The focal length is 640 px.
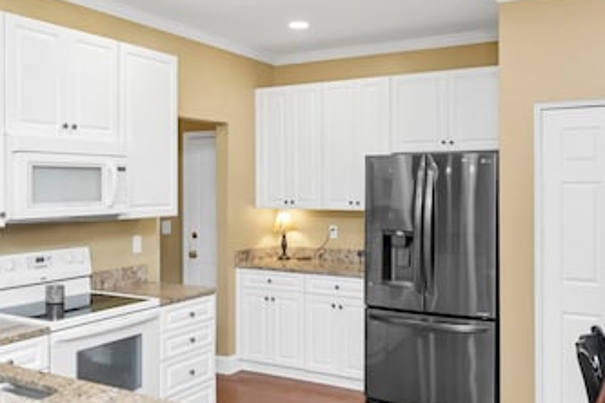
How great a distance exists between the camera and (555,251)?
382 centimetres

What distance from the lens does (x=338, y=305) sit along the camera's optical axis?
4932 millimetres

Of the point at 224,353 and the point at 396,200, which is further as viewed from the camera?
the point at 224,353

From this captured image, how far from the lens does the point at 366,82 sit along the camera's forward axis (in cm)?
509

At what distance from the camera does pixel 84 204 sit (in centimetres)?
348

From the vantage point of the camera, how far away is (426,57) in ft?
17.1

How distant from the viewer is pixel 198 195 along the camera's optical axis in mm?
5852

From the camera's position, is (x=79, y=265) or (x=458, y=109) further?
(x=458, y=109)

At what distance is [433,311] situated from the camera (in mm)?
4329

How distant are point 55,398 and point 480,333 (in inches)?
121

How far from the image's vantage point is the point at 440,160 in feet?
14.2

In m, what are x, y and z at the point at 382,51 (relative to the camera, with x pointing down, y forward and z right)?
(-1.23, 5.38, 0.65)

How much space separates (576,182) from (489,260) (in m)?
0.71

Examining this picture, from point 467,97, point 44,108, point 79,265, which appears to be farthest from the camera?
point 467,97

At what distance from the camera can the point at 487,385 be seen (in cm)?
413

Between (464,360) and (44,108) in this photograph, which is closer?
(44,108)

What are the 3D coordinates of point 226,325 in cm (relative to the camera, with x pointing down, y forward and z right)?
(105, 538, -65)

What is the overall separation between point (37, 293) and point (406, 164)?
98.8 inches

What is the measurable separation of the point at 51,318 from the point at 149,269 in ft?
4.42

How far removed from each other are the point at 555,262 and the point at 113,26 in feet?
10.2

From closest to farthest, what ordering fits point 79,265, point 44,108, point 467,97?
point 44,108 → point 79,265 → point 467,97

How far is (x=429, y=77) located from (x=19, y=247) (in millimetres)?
3060

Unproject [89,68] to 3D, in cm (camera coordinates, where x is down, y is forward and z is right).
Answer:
(-74, 356, -119)
